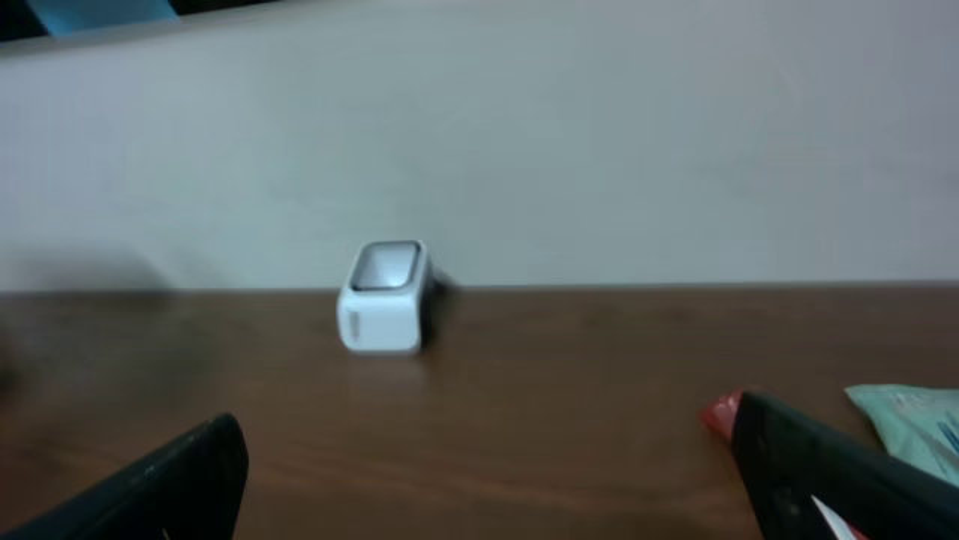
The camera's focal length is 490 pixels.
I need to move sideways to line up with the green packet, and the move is 12.6 in right.
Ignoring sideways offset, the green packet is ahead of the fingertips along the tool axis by 8.3 in.
